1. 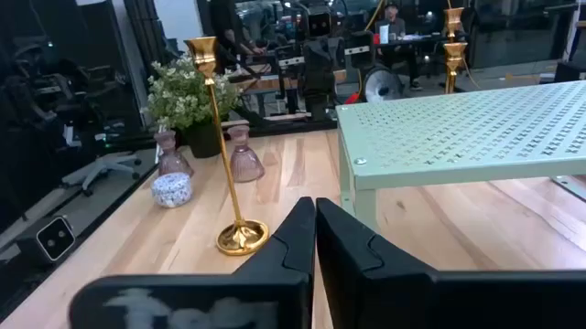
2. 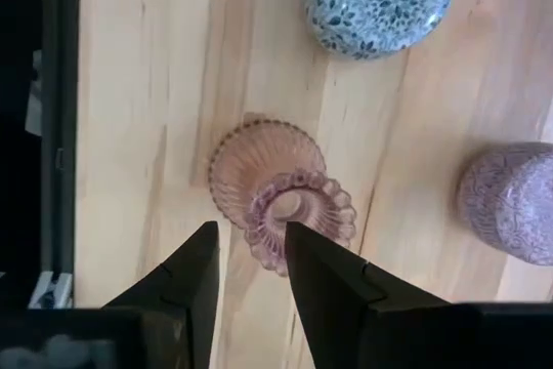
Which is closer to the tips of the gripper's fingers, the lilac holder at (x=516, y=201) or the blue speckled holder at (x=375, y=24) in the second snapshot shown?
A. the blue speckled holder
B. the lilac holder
A
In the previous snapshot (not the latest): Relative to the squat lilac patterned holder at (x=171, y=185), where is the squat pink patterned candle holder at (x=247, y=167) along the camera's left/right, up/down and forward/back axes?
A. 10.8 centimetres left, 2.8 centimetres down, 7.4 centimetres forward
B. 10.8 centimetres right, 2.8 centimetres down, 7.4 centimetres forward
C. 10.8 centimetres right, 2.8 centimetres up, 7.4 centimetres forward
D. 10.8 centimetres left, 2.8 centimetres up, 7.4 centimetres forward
C
